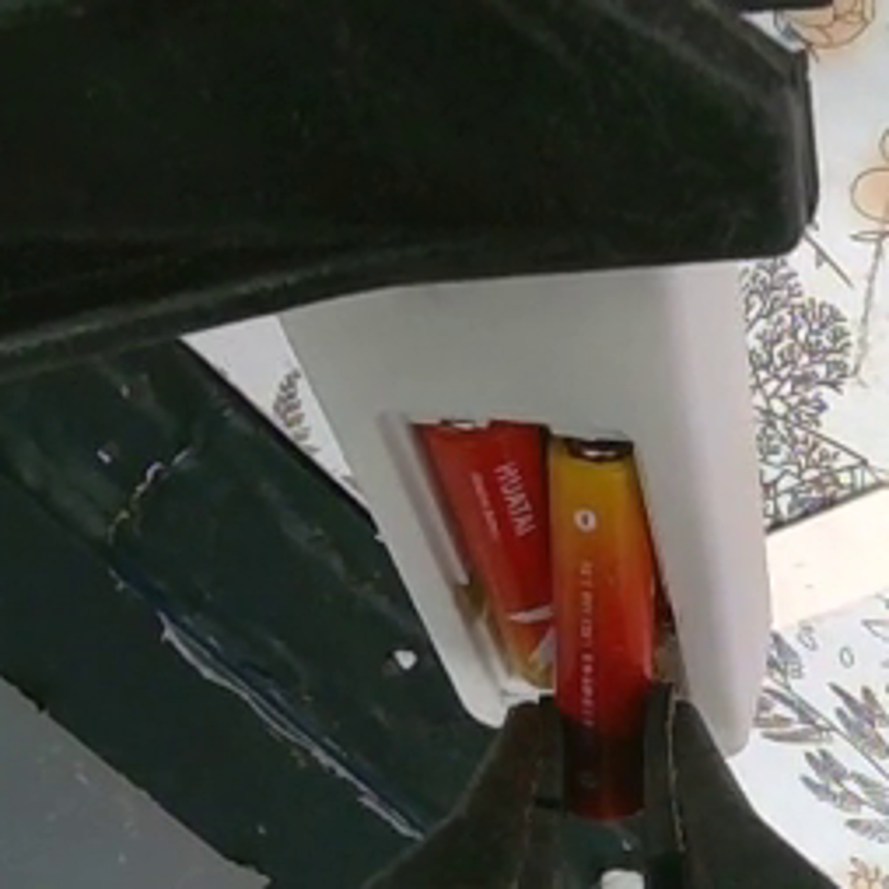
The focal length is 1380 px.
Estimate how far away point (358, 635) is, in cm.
35.4
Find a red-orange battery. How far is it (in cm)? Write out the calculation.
Position in the image: (596, 593)
Endpoints: (556, 630), (661, 627)
Apparent size = sqrt((661 - 556)^2 + (630 - 627)^2) = 105 px
Real size: about 1.0 cm
Depth = focal length * real size / apparent size = 1380 * 1.0 / 105 = 13.1 cm
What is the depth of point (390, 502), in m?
0.133
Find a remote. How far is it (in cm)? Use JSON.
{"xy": [554, 348], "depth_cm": 10.9}
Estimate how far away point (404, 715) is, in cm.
36.5
